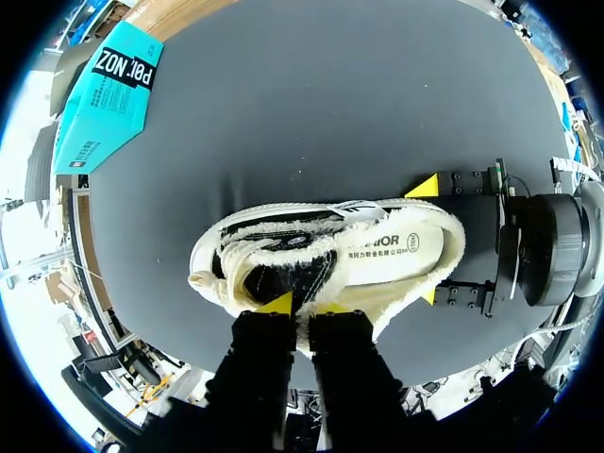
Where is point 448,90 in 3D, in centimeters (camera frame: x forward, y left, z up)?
(14.6, -16.8, 15.3)

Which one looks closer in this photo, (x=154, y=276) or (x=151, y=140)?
(x=151, y=140)

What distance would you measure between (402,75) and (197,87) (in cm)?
26.5

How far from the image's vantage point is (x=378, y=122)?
17.1 cm

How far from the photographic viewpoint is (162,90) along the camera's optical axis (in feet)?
0.717

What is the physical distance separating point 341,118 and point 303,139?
4.4cm

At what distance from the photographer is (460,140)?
0.153 metres

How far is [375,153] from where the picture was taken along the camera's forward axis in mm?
176

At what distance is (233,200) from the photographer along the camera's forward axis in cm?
21.0

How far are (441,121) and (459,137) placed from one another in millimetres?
27

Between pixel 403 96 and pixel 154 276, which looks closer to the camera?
pixel 403 96

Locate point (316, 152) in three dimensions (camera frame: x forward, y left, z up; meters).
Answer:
(0.187, -0.013, 0.068)

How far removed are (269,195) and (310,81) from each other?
134 millimetres

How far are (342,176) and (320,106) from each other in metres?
0.078

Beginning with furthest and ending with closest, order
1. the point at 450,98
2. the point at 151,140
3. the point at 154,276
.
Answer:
1. the point at 154,276
2. the point at 151,140
3. the point at 450,98

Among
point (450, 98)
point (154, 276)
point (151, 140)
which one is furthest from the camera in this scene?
point (154, 276)

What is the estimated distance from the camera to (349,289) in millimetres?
163

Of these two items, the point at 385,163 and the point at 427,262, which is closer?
the point at 427,262

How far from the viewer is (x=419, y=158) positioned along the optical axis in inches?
6.58

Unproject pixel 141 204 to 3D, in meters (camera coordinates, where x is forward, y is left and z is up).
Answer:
(0.247, 0.267, 0.029)

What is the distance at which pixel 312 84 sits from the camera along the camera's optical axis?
178 millimetres

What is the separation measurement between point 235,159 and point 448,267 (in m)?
0.236

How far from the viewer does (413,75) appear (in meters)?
0.154
